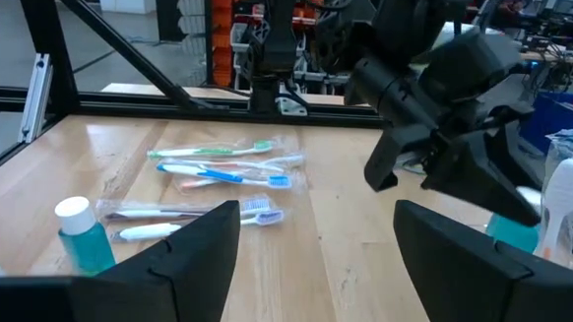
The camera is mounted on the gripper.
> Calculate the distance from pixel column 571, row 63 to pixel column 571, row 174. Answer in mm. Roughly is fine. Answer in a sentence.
Taking depth into account, pixel column 571, row 63 and pixel column 571, row 174 are 2821mm apart.
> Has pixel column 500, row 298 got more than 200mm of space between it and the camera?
no
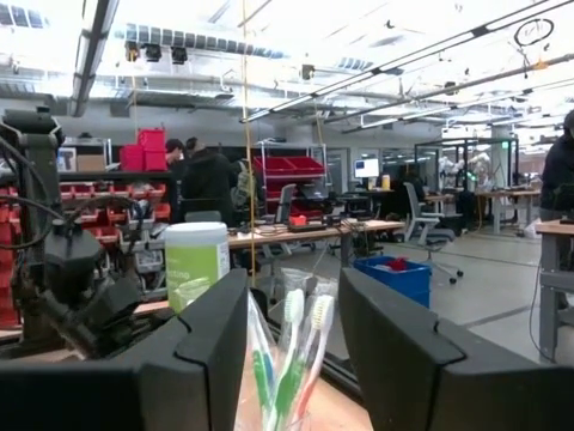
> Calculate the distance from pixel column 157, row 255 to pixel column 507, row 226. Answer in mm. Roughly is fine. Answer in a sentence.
Taking depth into account, pixel column 157, row 255 and pixel column 507, row 226 are 5530mm apart.
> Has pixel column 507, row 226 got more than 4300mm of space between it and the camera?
yes
